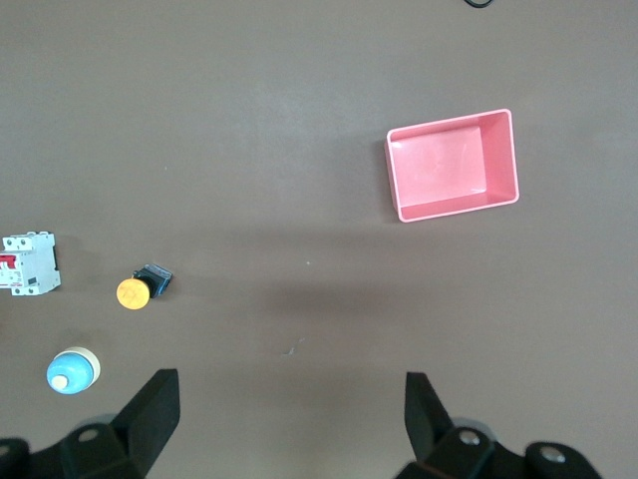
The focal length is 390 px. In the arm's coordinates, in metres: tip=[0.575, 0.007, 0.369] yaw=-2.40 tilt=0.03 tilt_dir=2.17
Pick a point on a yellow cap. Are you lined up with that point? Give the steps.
Yellow cap: pixel (134, 293)
Going straight down, the gripper lands at: (312, 244)
Error right in the image ~ -0.215 m
Error up in the image ~ -0.046 m
Image right, in the arm's axes = (cos(yaw), sin(yaw)) = (cos(-2.40), sin(-2.40)) = (-0.737, -0.675)
Image up, in the arm's axes = (-sin(yaw), cos(yaw)) = (0.675, -0.737)
Move = error right * image right + error up * image up = -0.215 * (-0.737, -0.675) + (-0.046) * (0.675, -0.737) = (0.127, 0.179) m
New position = tip + move = (0.575, 0.007) + (0.127, 0.179) = (0.702, 0.186) m
Length of the move = sqrt(0.127**2 + 0.179**2) = 0.219 m
Lined up (within 0.02 m)? 0.219 >= 0.02, so no
